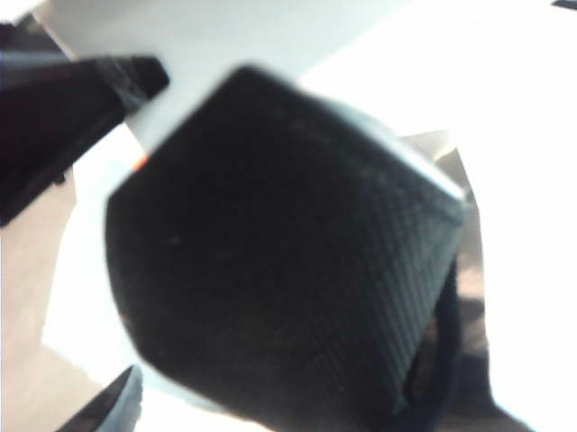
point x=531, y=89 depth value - 35.5cm
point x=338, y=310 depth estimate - 9.3cm
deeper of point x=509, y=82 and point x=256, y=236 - Point x=509, y=82
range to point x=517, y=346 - 24.0cm
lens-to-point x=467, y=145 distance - 34.6cm
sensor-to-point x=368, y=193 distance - 9.0cm
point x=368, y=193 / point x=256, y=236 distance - 2.7cm
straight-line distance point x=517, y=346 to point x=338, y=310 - 19.8cm
